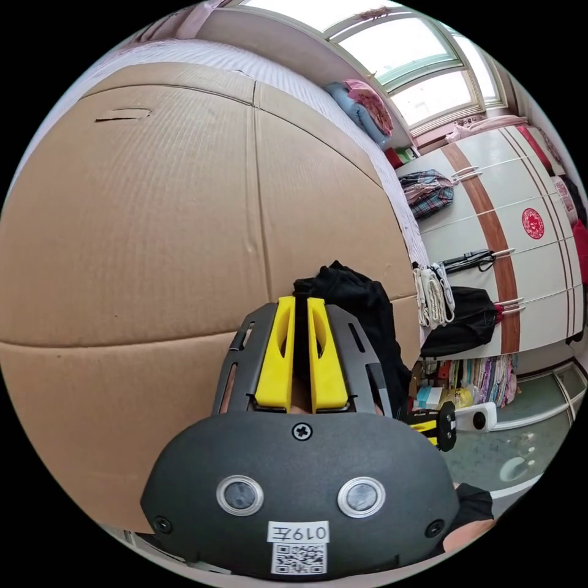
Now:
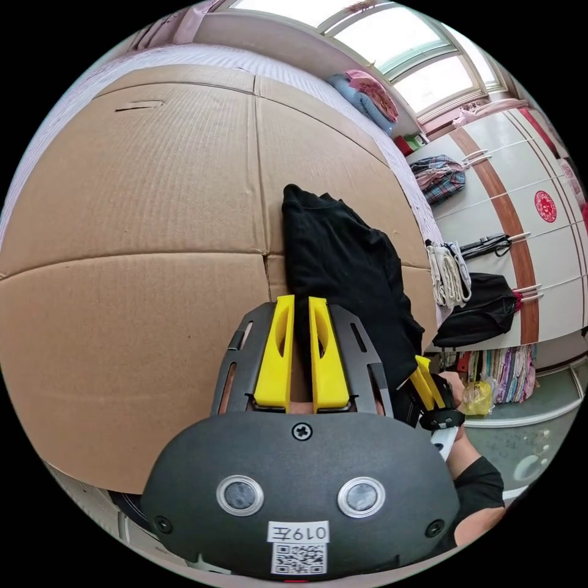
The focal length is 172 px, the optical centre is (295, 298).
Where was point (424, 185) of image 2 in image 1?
[411, 199]
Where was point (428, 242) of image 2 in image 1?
[415, 265]
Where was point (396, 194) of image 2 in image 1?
[389, 220]
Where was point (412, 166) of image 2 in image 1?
[401, 180]
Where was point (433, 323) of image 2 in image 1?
[417, 345]
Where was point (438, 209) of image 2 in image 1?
[424, 223]
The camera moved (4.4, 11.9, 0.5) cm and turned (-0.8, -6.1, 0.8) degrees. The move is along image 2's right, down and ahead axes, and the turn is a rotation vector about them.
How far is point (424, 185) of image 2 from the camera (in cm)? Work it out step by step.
Same point in image 1: (411, 199)
Lens distortion: too large to triangulate
Depth by eye ≈ 181.4 cm
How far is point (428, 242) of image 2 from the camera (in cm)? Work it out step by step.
Same point in image 1: (415, 265)
Lens distortion: too large to triangulate
Depth by eye ≈ 97.0 cm
